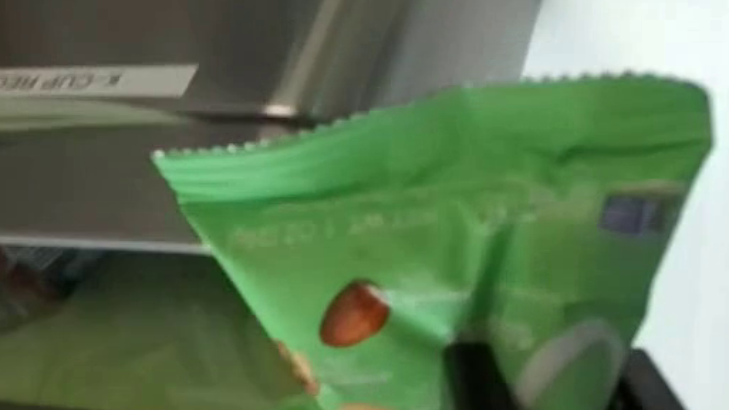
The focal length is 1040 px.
Which is at a greater distance from the camera, point column 100, row 117 or the green packets seen at column 461, row 233? Answer in a sentence. It would be point column 100, row 117.
I want to know how far point column 320, row 248 is from the green packets seen at column 461, row 233. Answer in cm. Answer in a sentence. It comes to 2.6 centimetres.
Let me know the depth of point column 320, row 248. Answer in cm. Tell me briefly. Estimated at 16.9 centimetres.
Note to self: check how much farther point column 681, row 348 is from the camera than point column 192, row 396. Answer in cm. Tell me briefly. About 23.4 centimetres further away.
is point column 672, row 178 behind point column 711, row 77 depth-wise
Reply YES or NO. NO
Can you tell how far point column 448, row 117 is from the camera? Answer in cm. Tell me briefly. Maybe 15.9 centimetres.
Distance of point column 448, row 117 relative to point column 672, row 178? Answer in cm. Tell me briefly. Straight line: 3.5 centimetres.
Roughly how far is point column 192, row 396 from point column 711, row 77 in the actual scene? Answer in cm. Tell me briefly. Just about 25.7 centimetres.
